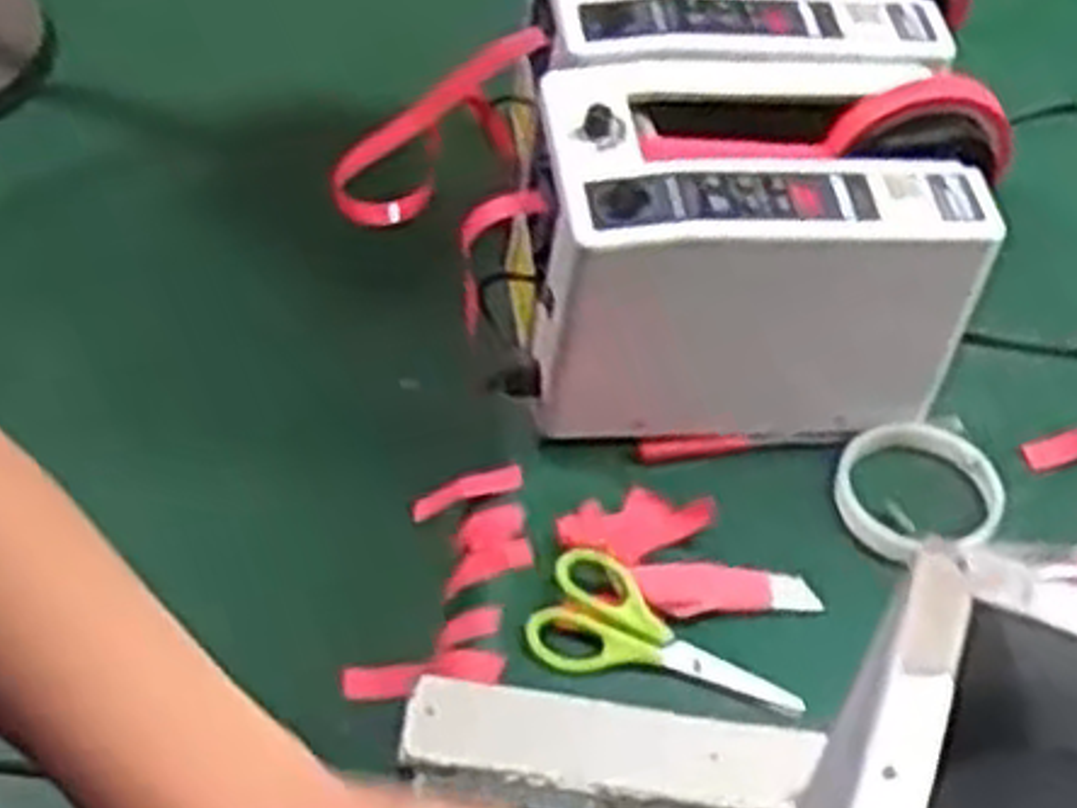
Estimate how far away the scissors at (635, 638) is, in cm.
76.3
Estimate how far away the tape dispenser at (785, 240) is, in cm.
83.2
